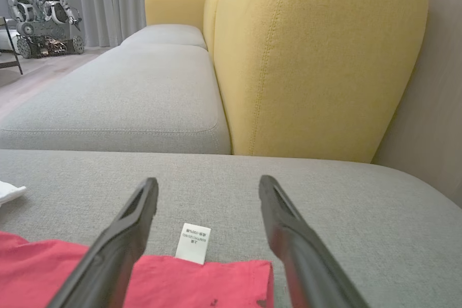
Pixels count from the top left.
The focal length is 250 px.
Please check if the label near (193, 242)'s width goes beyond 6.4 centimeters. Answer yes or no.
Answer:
No
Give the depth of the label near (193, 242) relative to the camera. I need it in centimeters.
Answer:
23.2 centimeters
